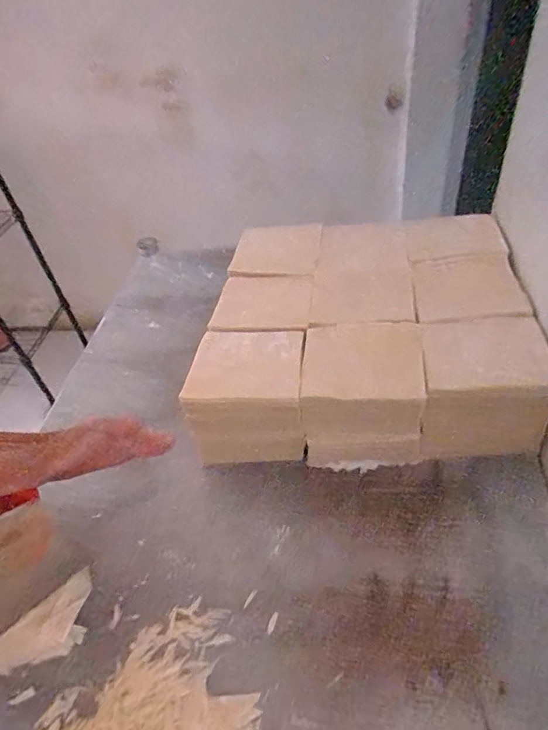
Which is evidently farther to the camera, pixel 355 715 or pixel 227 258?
pixel 227 258

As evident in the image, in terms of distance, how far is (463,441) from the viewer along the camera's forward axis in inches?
12.67

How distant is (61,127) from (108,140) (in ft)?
0.404

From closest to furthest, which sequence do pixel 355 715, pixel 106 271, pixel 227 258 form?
pixel 355 715
pixel 227 258
pixel 106 271

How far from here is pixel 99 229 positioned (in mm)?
1321

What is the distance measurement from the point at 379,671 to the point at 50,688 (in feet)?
0.600

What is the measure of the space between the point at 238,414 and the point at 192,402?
0.108 feet

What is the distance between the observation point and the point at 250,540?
1.031 ft

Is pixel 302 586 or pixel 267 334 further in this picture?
pixel 267 334

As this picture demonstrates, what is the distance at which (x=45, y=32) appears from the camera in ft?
3.453

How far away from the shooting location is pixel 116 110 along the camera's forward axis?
1146 mm

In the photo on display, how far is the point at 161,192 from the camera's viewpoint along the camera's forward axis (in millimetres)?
1248

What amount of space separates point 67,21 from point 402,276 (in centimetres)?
109.9

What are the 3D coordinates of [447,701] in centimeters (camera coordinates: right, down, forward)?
(8.9, 17.3, 23.9)

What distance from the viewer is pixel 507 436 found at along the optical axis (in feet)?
1.029

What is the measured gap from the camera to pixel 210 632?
0.901 feet

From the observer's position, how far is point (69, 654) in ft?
0.882

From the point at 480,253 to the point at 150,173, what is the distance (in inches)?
42.26

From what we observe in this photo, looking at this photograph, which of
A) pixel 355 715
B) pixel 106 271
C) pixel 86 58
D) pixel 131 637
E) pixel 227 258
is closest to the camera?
pixel 355 715

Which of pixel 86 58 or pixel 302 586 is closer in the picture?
pixel 302 586

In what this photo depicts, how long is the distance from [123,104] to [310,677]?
1.246 m

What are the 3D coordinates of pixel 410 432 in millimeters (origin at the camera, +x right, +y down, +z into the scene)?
(92, 45, 312)

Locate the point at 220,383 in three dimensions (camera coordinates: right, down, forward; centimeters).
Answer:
(-3.7, 1.3, 32.2)
